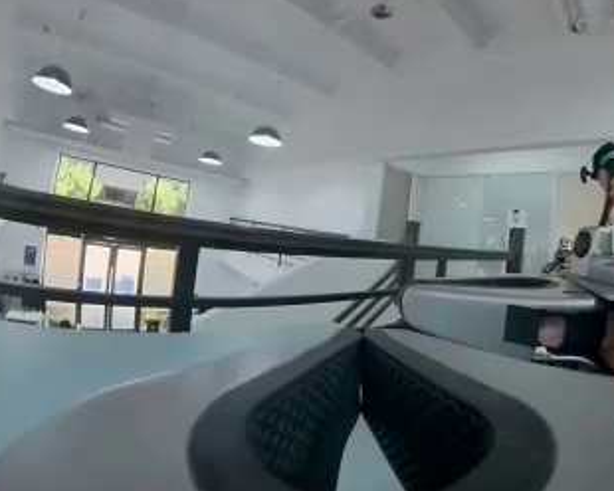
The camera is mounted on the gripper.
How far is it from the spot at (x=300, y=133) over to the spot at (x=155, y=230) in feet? ~17.8 ft
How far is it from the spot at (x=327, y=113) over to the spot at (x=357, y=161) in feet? ~4.1 ft
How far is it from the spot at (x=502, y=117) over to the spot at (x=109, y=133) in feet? ~23.4 ft
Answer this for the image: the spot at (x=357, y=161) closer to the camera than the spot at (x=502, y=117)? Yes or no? No
